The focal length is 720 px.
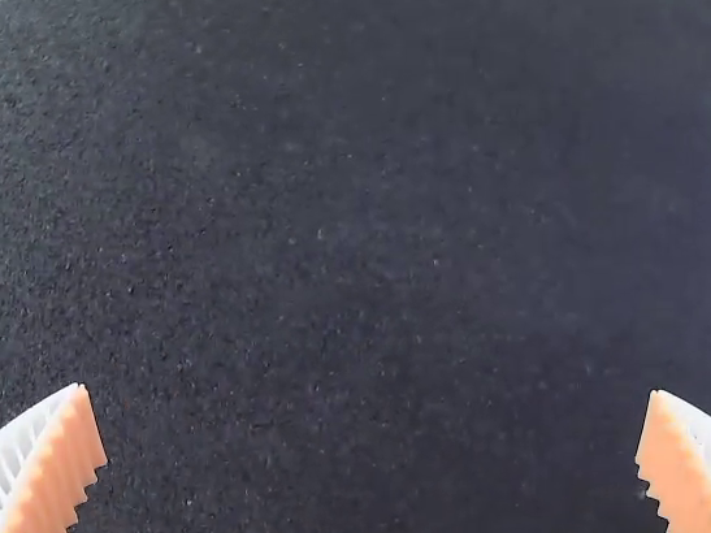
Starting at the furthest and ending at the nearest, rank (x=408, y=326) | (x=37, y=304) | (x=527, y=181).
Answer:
1. (x=527, y=181)
2. (x=408, y=326)
3. (x=37, y=304)

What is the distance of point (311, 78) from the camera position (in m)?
0.276

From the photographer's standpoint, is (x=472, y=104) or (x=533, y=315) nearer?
(x=533, y=315)

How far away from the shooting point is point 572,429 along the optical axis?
0.229 meters

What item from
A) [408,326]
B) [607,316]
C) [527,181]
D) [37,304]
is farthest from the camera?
[527,181]

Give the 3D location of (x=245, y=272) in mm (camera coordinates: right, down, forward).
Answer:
(-35, 2, 228)

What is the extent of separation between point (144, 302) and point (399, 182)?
4.02 inches

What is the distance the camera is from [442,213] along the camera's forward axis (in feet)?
0.848

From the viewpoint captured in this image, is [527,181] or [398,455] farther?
[527,181]

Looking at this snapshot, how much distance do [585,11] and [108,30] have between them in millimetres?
249

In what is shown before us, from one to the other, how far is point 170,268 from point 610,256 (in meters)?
0.166

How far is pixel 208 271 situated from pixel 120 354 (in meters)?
0.040

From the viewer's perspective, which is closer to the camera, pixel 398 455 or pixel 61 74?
pixel 398 455

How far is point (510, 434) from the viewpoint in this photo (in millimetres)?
223

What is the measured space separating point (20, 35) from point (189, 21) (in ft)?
0.248

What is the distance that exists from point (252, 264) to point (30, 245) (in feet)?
0.251

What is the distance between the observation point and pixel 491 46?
314 mm

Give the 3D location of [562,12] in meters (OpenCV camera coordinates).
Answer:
(0.109, -0.137, 0.347)

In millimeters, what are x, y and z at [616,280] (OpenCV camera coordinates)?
(102, 5, 265)

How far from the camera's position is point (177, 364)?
8.20 inches

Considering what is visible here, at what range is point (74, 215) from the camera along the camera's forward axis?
0.223 m

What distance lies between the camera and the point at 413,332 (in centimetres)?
23.3

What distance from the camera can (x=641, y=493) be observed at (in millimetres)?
223
